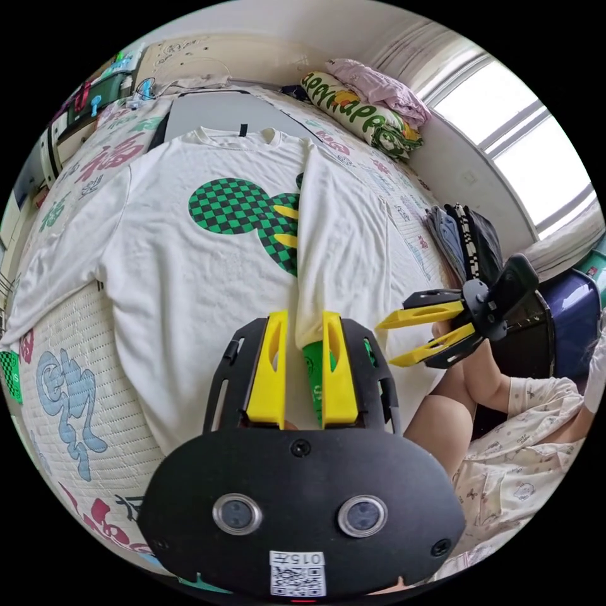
Question: depth from camera for point column 163, row 384
Report lengths in centimetres. No need to be exact. Spell it out.
Answer: twenty centimetres

Question: how far point column 188, row 373 from point column 340, row 211
Report lengths in centimetres. No need to be exact. Spell it out.
Answer: fifty-three centimetres

Question: distance point column 383, row 193 and point column 262, row 189
Report lengths in centimetres. No need to be exact. Spell it out.
Answer: sixty-eight centimetres

Question: Depth to point column 340, row 211, please. Report lengths in centimetres. No need to be exact. Spell it out.
Answer: forty-six centimetres

Question: point column 345, row 304 or point column 383, row 193 nearer to camera
Answer: point column 345, row 304

Question: Estimate the true distance between point column 163, row 384 and point column 345, row 304. Report lengths in centimetres. No need to be exact. Spell it out.
Answer: thirty-seven centimetres

